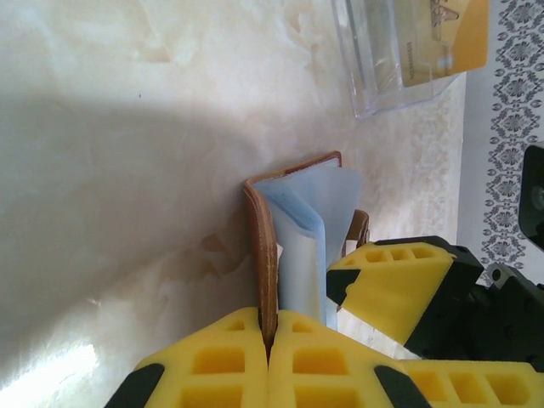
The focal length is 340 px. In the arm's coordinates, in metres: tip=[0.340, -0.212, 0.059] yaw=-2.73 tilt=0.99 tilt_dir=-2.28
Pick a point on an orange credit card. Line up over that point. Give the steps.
Orange credit card: at (450, 34)
Going straight down, the gripper lands at: (169, 295)
Offset right in the picture ≈ 0.179 m
Offset up in the picture ≈ 0.137 m
Picture right, in the arm's axes = (cos(yaw), sin(yaw)) = (cos(-2.73), sin(-2.73)) = (-0.916, -0.400)
Picture up, in the arm's axes = (-sin(yaw), cos(yaw)) = (0.400, -0.916)
Move = offset right · picture right + offset up · picture up = 0.179 · (-0.916, -0.400) + 0.137 · (0.400, -0.916) = (-0.109, -0.197) m
Target = tip + move = (0.340, -0.212) + (-0.109, -0.197) = (0.231, -0.409) m
Length of the move = √((-0.109)² + (-0.197)²) = 0.225 m
Lined up already (within 0.02 m)? 0.225 ≥ 0.02, so no
